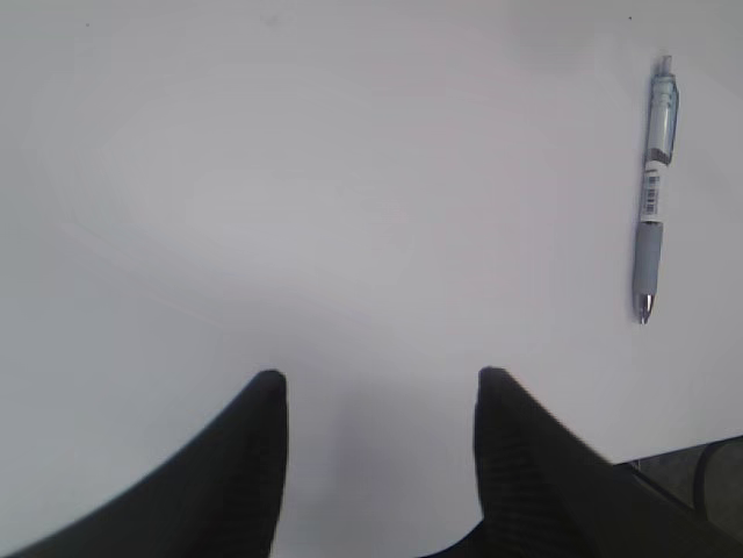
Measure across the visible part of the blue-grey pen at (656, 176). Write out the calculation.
Physical size ≈ 14.8 cm
Endpoints: (642, 322), (668, 56)
Size in pixels = sqrt((668 - 642)^2 + (322 - 56)^2) = 267 px
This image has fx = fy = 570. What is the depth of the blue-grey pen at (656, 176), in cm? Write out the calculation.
Depth = focal length * physical size / size in pixels = 570 * 14.8 / 267 = 31.6 cm
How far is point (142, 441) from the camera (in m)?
0.280
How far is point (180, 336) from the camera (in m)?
0.284
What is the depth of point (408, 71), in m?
0.304
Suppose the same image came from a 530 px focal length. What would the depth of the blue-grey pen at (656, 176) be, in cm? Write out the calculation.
Depth = focal length * physical size / size in pixels = 530 * 14.8 / 267 = 29.4 cm
